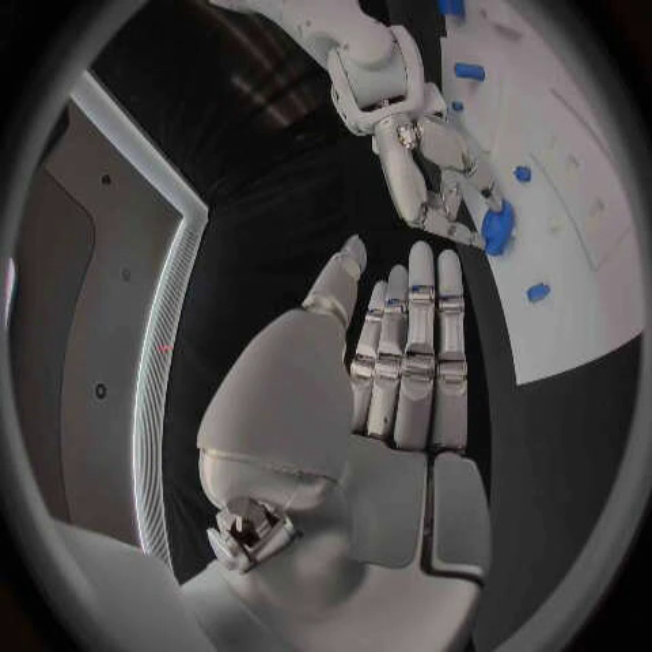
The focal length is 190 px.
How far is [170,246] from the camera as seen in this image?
114.1cm

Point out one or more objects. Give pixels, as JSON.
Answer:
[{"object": "gear", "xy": [496, 228]}]

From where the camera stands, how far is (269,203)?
108.2cm

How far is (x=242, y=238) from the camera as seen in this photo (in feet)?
3.569

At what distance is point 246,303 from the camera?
892mm

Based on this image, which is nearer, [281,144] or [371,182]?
[371,182]

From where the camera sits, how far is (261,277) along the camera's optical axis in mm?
900

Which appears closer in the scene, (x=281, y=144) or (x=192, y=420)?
(x=192, y=420)

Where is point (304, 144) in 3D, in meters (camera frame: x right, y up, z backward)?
(-0.171, 1.005, -1.054)

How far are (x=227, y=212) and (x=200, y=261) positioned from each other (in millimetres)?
397

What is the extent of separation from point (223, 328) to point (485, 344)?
1.071 meters

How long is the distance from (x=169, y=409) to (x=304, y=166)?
1.621 metres

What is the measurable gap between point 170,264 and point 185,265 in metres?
0.136

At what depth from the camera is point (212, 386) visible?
2.726ft

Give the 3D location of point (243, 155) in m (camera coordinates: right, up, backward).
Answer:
(-0.675, 1.070, -1.138)

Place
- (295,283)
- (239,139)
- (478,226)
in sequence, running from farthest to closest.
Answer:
(239,139) > (295,283) > (478,226)

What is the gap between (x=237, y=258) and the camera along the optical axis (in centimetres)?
104.3

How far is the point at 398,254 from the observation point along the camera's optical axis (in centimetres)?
65.7
